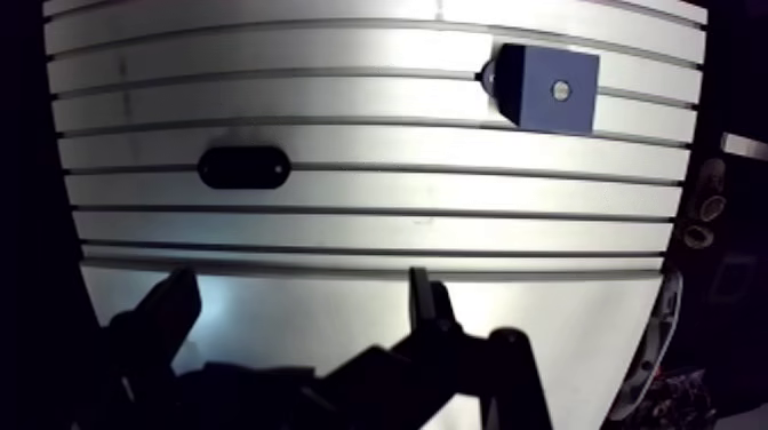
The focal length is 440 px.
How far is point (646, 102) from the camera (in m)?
0.418
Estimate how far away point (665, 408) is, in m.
1.709
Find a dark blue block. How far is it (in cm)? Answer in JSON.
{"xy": [545, 78], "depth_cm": 34.8}
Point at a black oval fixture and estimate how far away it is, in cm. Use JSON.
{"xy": [236, 167], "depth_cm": 43.6}
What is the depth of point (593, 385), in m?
0.583
